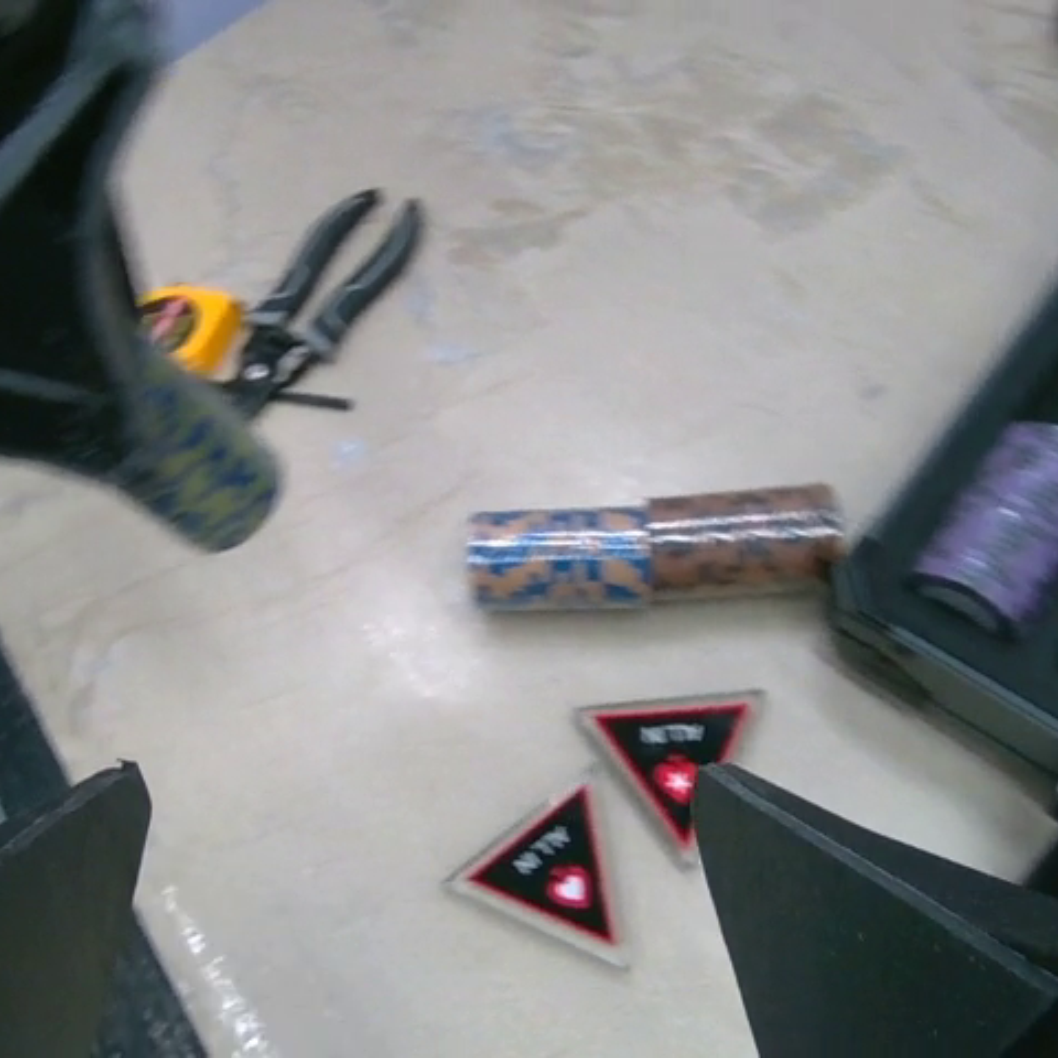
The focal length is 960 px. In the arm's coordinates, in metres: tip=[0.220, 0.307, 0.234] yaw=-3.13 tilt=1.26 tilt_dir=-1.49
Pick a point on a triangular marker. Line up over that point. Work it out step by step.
Triangular marker: at (536, 880)
Where the gripper would land: (558, 949)
Offset right in the picture: about -0.006 m
Offset up in the picture: about 0.023 m
Picture right, in the arm's axes = (cos(yaw), sin(yaw)) = (cos(-3.13), sin(-3.13)) = (-1.000, -0.012)
Picture up, in the arm's axes = (-sin(yaw), cos(yaw)) = (0.012, -1.000)
Move = offset right * picture right + offset up * picture up = -0.006 * (-1.000, -0.012) + 0.023 * (0.012, -1.000) = (0.006, -0.023) m
Target = tip + move = (0.220, 0.307) + (0.006, -0.023) = (0.226, 0.284) m
Length of the move = sqrt(0.006^2 + (-0.023)^2) = 0.024 m
Lined up to begin with (within 0.02 m)? 0.024 >= 0.02, so no
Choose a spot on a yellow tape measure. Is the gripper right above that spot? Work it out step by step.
Yellow tape measure: at (192, 314)
Where the gripper would land: (558, 949)
Offset right in the picture: about -0.160 m
Offset up in the picture: about 0.302 m
Picture right, in the arm's axes = (cos(yaw), sin(yaw)) = (cos(-3.13), sin(-3.13)) = (-1.000, -0.012)
Picture up, in the arm's axes = (-sin(yaw), cos(yaw)) = (0.012, -1.000)
Move = offset right * picture right + offset up * picture up = -0.160 * (-1.000, -0.012) + 0.302 * (0.012, -1.000) = (0.164, -0.300) m
Target = tip + move = (0.220, 0.307) + (0.164, -0.300) = (0.384, 0.007) m
Length of the move = sqrt(0.164^2 + (-0.300)^2) = 0.342 m
Lined up (within 0.02 m)? 0.342 >= 0.02, so no
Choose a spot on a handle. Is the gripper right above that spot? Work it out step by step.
Handle: at (270, 314)
Where the gripper would land: (558, 949)
Offset right in the picture: about -0.122 m
Offset up in the picture: about 0.302 m
Picture right, in the arm's axes = (cos(yaw), sin(yaw)) = (cos(-3.13), sin(-3.13)) = (-1.000, -0.012)
Picture up, in the arm's axes = (-sin(yaw), cos(yaw)) = (0.012, -1.000)
Move = offset right * picture right + offset up * picture up = -0.122 * (-1.000, -0.012) + 0.302 * (0.012, -1.000) = (0.126, -0.301) m
Target = tip + move = (0.220, 0.307) + (0.126, -0.301) = (0.346, 0.006) m
Length of the move = sqrt(0.126^2 + (-0.301)^2) = 0.326 m
Lined up (within 0.02 m)? 0.326 >= 0.02, so no
